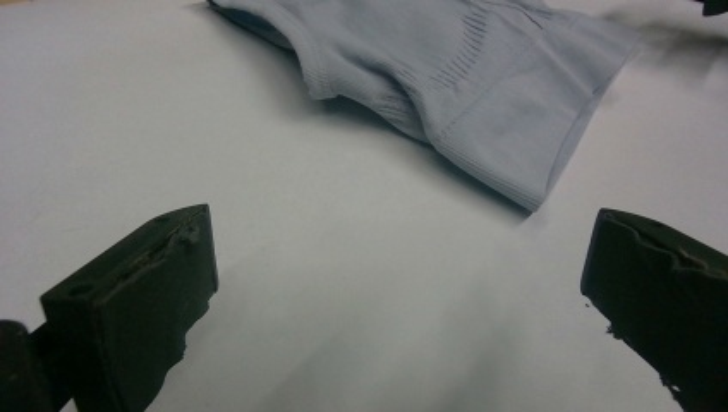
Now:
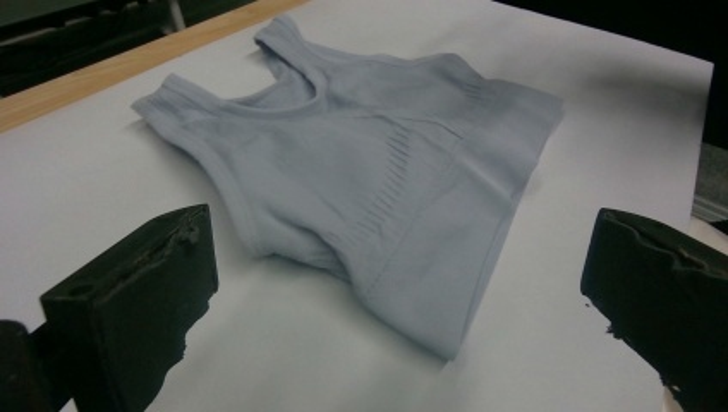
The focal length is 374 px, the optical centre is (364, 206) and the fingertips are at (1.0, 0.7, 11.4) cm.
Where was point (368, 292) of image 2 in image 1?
[442, 132]
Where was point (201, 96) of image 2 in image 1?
out of view
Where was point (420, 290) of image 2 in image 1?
[498, 143]
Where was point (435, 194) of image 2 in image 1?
[512, 71]
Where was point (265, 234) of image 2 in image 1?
[332, 67]
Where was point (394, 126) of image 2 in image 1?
[470, 6]
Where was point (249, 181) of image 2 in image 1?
[318, 25]
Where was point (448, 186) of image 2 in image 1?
[527, 67]
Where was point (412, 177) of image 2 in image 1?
[489, 50]
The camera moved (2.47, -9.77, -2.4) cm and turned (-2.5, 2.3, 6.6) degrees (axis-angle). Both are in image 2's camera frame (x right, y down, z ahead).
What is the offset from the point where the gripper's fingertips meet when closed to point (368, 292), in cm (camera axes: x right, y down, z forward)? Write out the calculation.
Same point in image 1: (442, 132)
Lens distortion: small
With the camera's turn undone = (442, 132) rotated by (2.5, -2.3, -6.6) degrees = (417, 108)
Disparity in y = 108 - 292 = -184 px
Pixels from centre = 108 - 206 = -98 px
Depth = (focal length × move down - pixels from centre × move ahead) / disparity = (374 × (-9.77) - (-98) × (-2.4)) / (-184) = (-3653.98 - 235.2) / (-184) = -3889.18 / (-184) = 21.1 cm
Right of the camera = (x - centre x) × depth / focal length = (368 - 364) × 21.1 / 374 = 0.2 cm
Down from the camera = (y - centre y) × depth / focal length = (292 - 206) × 21.1 / 374 = 4.9 cm
From the fingertips = (right, down, depth) - fingertips = (0.2, 4.9, 21.1) - (1.0, 0.7, 11.4) = (-0.8, 4.2, 9.7) cm
If I closed now, would that point be between the fingertips? no
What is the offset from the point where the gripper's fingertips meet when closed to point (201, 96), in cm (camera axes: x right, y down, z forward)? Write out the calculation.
Same point in image 1: out of view, so can't triangulate
Depth ≈ 30.5 cm
Right of the camera = (x - centre x) × depth / focal length = (201 - 364) × 30.5 / 374 = -13.3 cm
Down from the camera = (y - centre y) × depth / focal length = (96 - 206) × 30.5 / 374 = -9.0 cm
From the fingertips = (right, down, depth) - fingertips = (-13.3, -9.0, 30.5) - (1.0, 0.7, 11.4) = (-14.3, -9.7, 19.1) cm
If I closed now, would that point be between the fingertips? no
